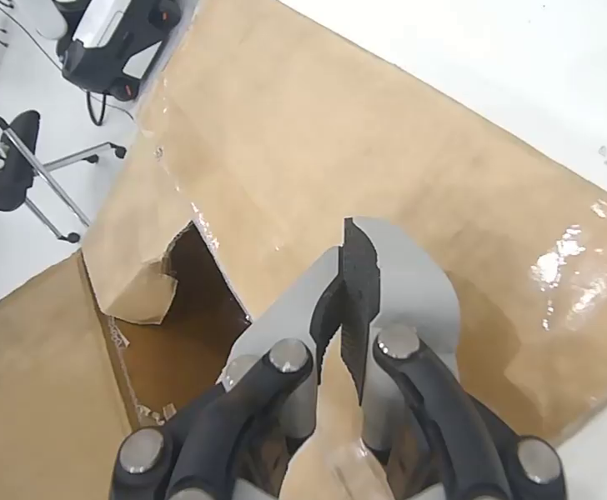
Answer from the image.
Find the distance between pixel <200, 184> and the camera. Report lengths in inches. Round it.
9 inches

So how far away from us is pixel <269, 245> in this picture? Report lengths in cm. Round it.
18 centimetres

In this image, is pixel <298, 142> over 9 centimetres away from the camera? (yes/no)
yes

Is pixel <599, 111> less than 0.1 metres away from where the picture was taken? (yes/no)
no

